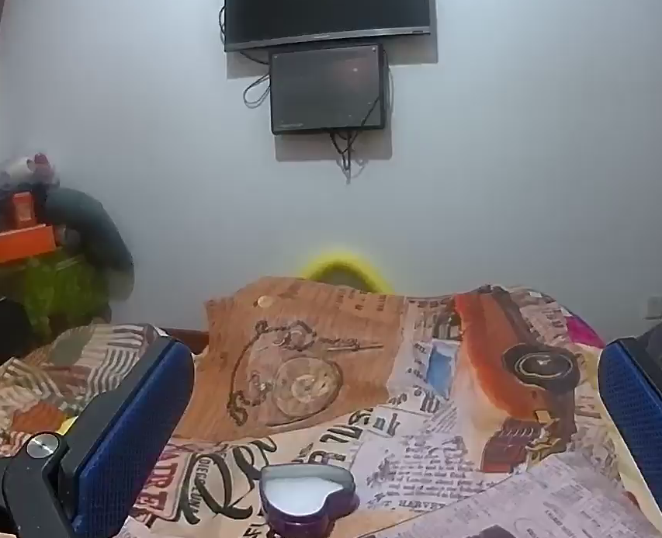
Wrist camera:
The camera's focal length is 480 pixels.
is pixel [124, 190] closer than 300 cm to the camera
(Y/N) Y
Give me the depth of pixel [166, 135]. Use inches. That's 68.8 in.
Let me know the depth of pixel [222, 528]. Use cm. 44.4 cm, roughly.
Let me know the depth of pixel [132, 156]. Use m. Roughly 1.798 m.
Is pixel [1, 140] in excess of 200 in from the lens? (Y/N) N
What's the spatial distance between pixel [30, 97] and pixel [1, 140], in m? Roughly 0.298 m in a straight line.
